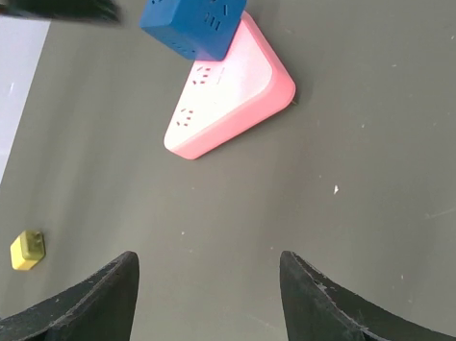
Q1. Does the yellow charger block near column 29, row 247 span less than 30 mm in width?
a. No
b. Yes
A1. a

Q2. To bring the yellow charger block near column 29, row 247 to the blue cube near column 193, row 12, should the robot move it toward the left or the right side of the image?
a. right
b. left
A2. a

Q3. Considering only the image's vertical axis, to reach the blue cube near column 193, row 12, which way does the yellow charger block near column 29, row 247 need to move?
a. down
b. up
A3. b

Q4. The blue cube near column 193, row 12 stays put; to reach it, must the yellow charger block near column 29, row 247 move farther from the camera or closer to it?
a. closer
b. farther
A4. a

